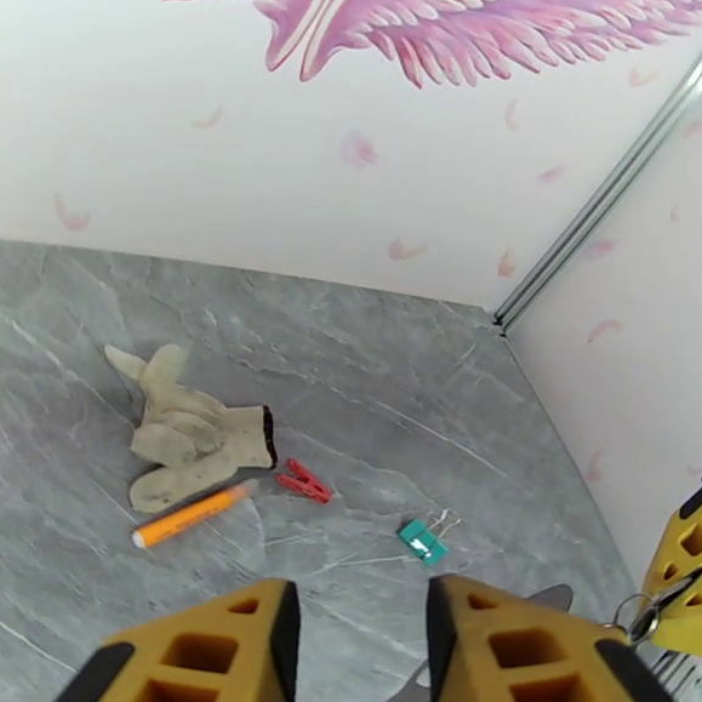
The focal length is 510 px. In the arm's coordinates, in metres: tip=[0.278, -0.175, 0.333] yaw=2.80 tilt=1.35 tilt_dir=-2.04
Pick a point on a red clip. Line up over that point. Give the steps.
Red clip: at (303, 481)
Where the gripper would land: (159, 696)
Offset right in the image ≈ 0.102 m
Offset up in the image ≈ 0.236 m
Image right, in the arm's axes = (cos(yaw), sin(yaw)) = (cos(2.80), sin(2.80)) = (-0.942, 0.335)
Image up, in the arm's axes = (-sin(yaw), cos(yaw)) = (-0.335, -0.942)
Move = offset right · image right + offset up · image up = 0.102 · (-0.942, 0.335) + 0.236 · (-0.335, -0.942) = (-0.175, -0.188) m
Goal = tip + move = (0.278, -0.175) + (-0.175, -0.188) = (0.103, -0.363) m
Distance to move = √((-0.175)² + (-0.188)²) = 0.257 m
Already lined up (within 0.02 m)? 0.257 ≥ 0.02, so no
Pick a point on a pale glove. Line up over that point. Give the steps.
Pale glove: at (186, 431)
Where the gripper would land: (159, 696)
Offset right in the image ≈ -0.024 m, ignoring height (the point only appears right of the landing spot because of the viewpoint)
Offset up in the image ≈ 0.231 m
Image right, in the arm's axes = (cos(yaw), sin(yaw)) = (cos(2.80), sin(2.80)) = (-0.942, 0.335)
Image up, in the arm's axes = (-sin(yaw), cos(yaw)) = (-0.335, -0.942)
Move = offset right · image right + offset up · image up = -0.024 · (-0.942, 0.335) + 0.231 · (-0.335, -0.942) = (-0.055, -0.226) m
Goal = tip + move = (0.278, -0.175) + (-0.055, -0.226) = (0.223, -0.401) m
Distance to move = √((-0.055)² + (-0.226)²) = 0.233 m
Already lined up (within 0.02 m)? 0.233 ≥ 0.02, so no
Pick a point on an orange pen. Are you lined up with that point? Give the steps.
Orange pen: at (192, 514)
Where the gripper would land: (159, 696)
Offset right in the image ≈ 0.000 m
Offset up in the image ≈ 0.164 m
Image right, in the arm's axes = (cos(yaw), sin(yaw)) = (cos(2.80), sin(2.80)) = (-0.942, 0.335)
Image up, in the arm's axes = (-sin(yaw), cos(yaw)) = (-0.335, -0.942)
Move = offset right · image right + offset up · image up = 0.000 · (-0.942, 0.335) + 0.164 · (-0.335, -0.942) = (-0.055, -0.154) m
Goal = tip + move = (0.278, -0.175) + (-0.055, -0.154) = (0.223, -0.329) m
Distance to move = √((-0.055)² + (-0.154)²) = 0.164 m
Lined up (within 0.02 m)? 0.164 ≥ 0.02, so no
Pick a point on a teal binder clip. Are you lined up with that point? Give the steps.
Teal binder clip: at (422, 541)
Where the gripper would land: (159, 696)
Offset right in the image ≈ 0.238 m
Offset up in the image ≈ 0.201 m
Image right, in the arm's axes = (cos(yaw), sin(yaw)) = (cos(2.80), sin(2.80)) = (-0.942, 0.335)
Image up, in the arm's axes = (-sin(yaw), cos(yaw)) = (-0.335, -0.942)
Move = offset right · image right + offset up · image up = 0.238 · (-0.942, 0.335) + 0.201 · (-0.335, -0.942) = (-0.292, -0.110) m
Goal = tip + move = (0.278, -0.175) + (-0.292, -0.110) = (-0.014, -0.285) m
Distance to move = √((-0.292)² + (-0.110)²) = 0.312 m
Lined up (within 0.02 m)? 0.312 ≥ 0.02, so no
